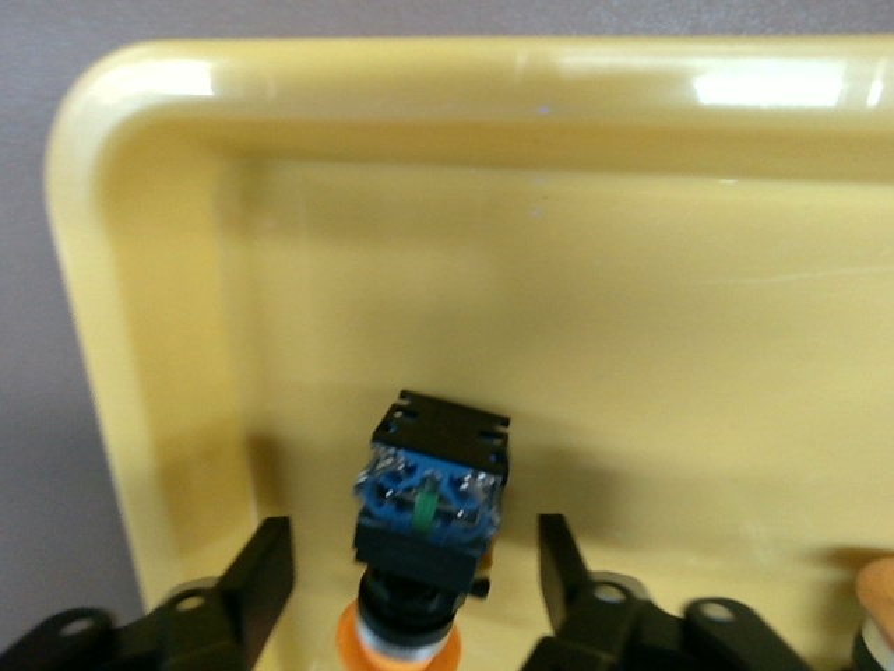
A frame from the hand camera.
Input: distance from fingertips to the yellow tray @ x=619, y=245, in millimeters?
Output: The yellow tray @ x=619, y=245 is located 103 mm from the end effector's fingertips.
